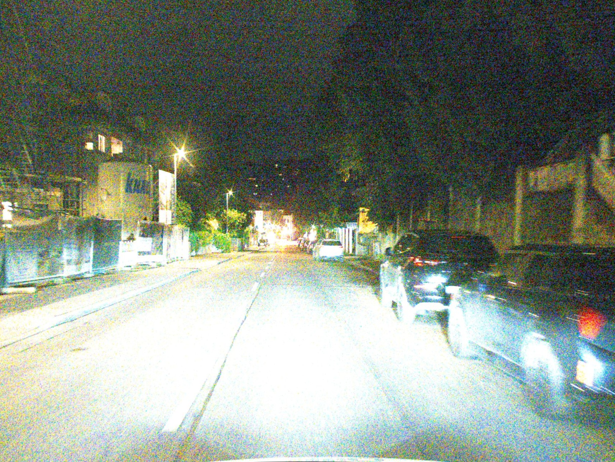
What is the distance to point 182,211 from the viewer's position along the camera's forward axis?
137ft

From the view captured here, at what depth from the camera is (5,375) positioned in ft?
22.5

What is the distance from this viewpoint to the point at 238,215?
6922 centimetres

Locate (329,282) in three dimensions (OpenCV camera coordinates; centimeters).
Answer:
(74, 163, 2085)

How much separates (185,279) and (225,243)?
41.9 meters

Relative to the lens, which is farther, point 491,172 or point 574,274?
point 491,172

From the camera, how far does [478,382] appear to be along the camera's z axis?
21.5 ft

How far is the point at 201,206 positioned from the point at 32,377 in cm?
5042

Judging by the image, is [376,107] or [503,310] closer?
[503,310]

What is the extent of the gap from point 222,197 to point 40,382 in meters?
66.3

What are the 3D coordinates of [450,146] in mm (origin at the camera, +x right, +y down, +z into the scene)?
(4559, -2571, 19839)

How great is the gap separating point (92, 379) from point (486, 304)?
172 inches

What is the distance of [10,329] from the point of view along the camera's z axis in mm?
9975

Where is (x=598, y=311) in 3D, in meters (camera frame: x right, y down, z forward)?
(2.35, 0.62, 5.03)

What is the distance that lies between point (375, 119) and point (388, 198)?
40.7ft

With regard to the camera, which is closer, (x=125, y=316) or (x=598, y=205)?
(x=125, y=316)

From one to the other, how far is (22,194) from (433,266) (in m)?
23.7

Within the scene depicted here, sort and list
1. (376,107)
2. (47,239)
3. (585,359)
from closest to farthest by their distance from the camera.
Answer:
(585,359) < (47,239) < (376,107)

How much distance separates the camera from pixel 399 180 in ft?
95.1

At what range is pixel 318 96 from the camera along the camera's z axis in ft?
146

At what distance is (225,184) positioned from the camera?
233 ft

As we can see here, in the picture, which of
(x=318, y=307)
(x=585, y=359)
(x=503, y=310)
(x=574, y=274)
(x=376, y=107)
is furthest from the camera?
(x=376, y=107)

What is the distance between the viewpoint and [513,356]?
6.34 metres
